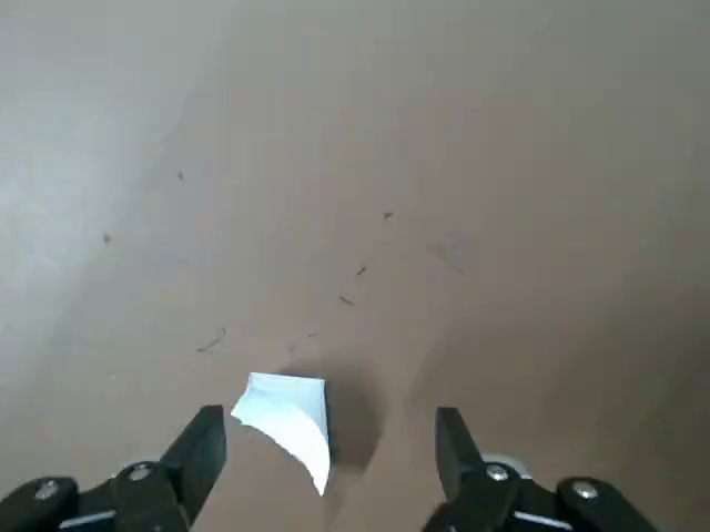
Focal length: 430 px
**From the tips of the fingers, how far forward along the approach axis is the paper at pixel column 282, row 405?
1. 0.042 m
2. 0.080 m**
2

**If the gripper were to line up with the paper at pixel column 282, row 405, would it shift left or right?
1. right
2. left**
2

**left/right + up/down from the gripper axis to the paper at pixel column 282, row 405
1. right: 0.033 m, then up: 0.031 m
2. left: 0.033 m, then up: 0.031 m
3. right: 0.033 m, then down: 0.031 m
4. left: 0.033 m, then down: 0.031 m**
4

